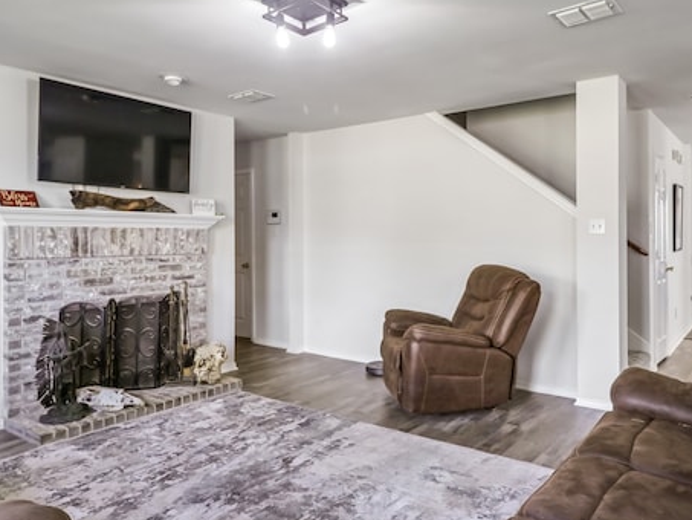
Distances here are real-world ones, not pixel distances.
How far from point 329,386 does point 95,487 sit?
206 cm

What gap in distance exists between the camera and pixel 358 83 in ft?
12.4

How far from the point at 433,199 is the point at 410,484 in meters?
2.77

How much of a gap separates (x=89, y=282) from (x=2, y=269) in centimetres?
55

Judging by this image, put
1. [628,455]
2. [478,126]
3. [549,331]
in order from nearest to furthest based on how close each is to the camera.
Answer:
[628,455] → [549,331] → [478,126]

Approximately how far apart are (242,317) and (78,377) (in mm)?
2720

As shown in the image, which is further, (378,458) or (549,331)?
(549,331)

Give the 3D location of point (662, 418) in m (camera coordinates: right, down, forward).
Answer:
(1.25, 0.62, 2.10)

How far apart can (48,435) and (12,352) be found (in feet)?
2.12

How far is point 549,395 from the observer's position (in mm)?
4129

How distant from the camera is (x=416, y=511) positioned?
7.62 ft

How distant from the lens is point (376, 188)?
16.9 ft

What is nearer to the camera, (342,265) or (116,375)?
(116,375)

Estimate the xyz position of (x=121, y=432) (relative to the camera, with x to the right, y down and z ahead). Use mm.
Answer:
(-1381, 1056, 3374)

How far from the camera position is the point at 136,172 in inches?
159

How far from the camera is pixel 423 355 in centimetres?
352

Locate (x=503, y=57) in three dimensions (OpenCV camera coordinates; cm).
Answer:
(96, -123, 320)

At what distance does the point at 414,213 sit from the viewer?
4.91m

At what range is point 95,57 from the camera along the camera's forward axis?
10.7 ft

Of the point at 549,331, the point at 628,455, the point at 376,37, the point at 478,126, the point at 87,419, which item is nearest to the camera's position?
the point at 628,455

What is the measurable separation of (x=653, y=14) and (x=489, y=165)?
1930mm

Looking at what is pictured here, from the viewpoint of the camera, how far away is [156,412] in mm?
3723
